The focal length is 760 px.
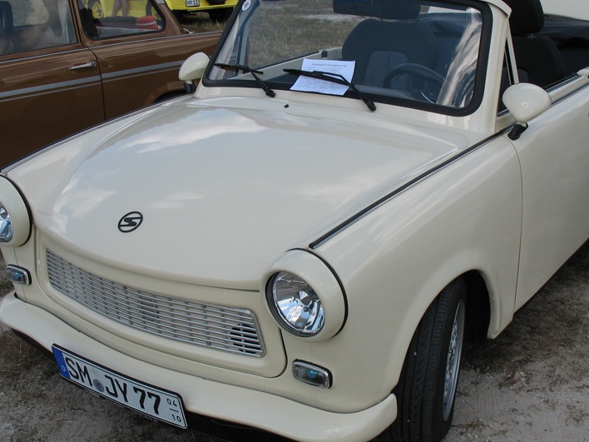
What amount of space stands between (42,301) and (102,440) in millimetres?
585

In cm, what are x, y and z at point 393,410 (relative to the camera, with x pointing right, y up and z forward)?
(31, -59, 236)

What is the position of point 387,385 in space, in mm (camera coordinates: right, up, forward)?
(286, -507, 2334)

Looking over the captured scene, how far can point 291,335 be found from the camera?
7.36 ft

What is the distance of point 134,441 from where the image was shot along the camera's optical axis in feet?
9.72

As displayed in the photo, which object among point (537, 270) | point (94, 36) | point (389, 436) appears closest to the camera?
point (389, 436)

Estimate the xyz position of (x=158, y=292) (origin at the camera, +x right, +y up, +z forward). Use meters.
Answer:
(-0.43, -0.23, 2.43)

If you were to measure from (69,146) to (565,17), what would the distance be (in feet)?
11.1

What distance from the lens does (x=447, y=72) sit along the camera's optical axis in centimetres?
316

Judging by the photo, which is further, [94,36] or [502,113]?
[94,36]

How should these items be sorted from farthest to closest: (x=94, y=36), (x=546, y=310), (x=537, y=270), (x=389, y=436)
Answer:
(x=94, y=36)
(x=546, y=310)
(x=537, y=270)
(x=389, y=436)

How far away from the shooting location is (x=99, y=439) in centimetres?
298

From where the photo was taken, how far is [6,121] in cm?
495

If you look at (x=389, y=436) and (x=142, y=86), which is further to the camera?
(x=142, y=86)

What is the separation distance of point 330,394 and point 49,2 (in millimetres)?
4130

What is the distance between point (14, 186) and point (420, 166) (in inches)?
61.1

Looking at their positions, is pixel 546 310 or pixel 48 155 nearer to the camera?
pixel 48 155

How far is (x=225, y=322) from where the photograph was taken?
2.37 m

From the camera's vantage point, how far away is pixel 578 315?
377 centimetres

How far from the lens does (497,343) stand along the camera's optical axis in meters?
3.52

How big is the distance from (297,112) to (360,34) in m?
0.46

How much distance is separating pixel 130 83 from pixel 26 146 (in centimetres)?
91

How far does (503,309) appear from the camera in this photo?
293 cm
